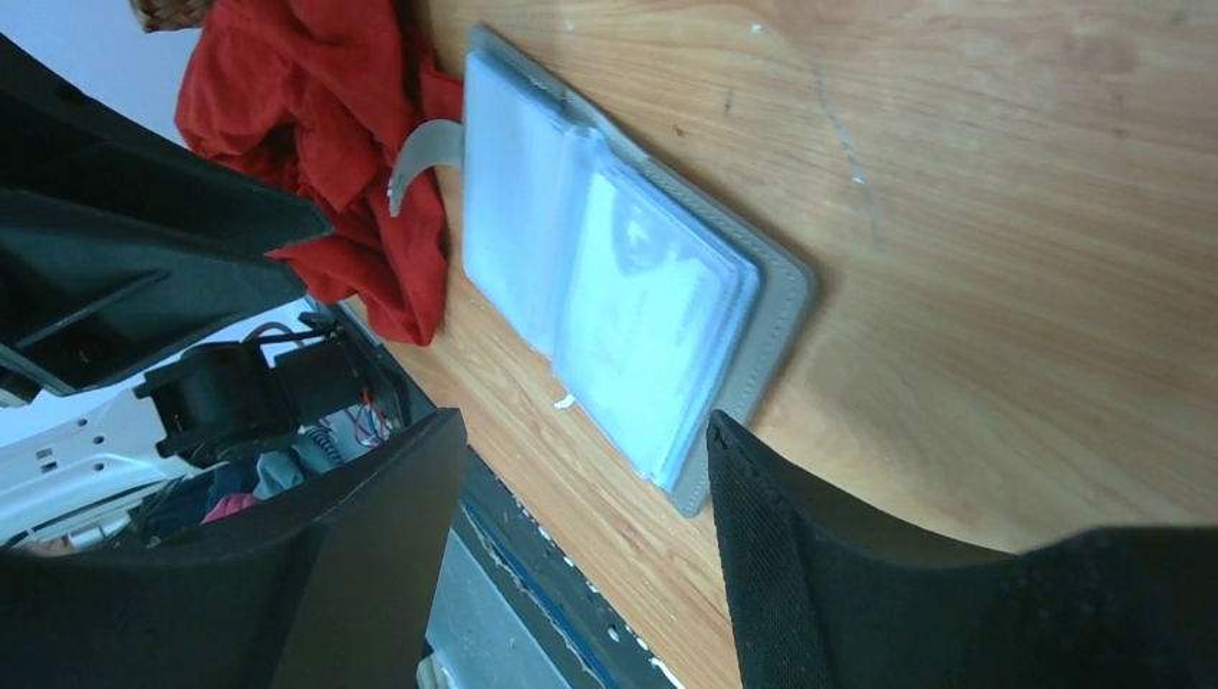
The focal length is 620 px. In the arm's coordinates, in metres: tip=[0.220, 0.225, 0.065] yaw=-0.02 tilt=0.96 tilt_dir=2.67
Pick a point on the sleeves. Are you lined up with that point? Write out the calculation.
Sleeves: at (632, 309)
Going straight down, the gripper lands at: (696, 369)
Error right in the image: about -0.026 m
Error up in the image: about 0.009 m
Image right, in the arm's axes = (cos(yaw), sin(yaw)) = (cos(-0.02), sin(-0.02)) = (1.000, -0.020)
Image up, in the arm's axes = (-sin(yaw), cos(yaw)) = (0.020, 1.000)
Move = error right * image right + error up * image up = -0.026 * (1.000, -0.020) + 0.009 * (0.020, 1.000) = (-0.026, 0.010) m
Target = tip + move = (0.220, 0.225) + (-0.026, 0.010) = (0.194, 0.235) m
Length of the move = sqrt((-0.026)^2 + 0.010^2) = 0.028 m
Lined up (within 0.02 m)? 0.028 >= 0.02, so no
